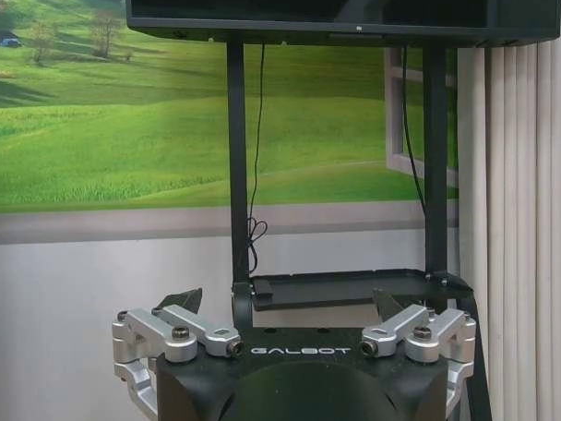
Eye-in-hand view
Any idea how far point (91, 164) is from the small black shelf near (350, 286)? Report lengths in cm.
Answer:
75.3cm
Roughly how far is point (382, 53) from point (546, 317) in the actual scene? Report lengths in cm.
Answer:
84.5cm
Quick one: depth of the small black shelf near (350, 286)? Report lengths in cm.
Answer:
85.2cm
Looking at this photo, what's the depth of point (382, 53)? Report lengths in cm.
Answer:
104.0cm
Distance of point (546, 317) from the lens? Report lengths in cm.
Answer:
96.7cm
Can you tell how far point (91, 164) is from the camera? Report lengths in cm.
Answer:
97.0cm
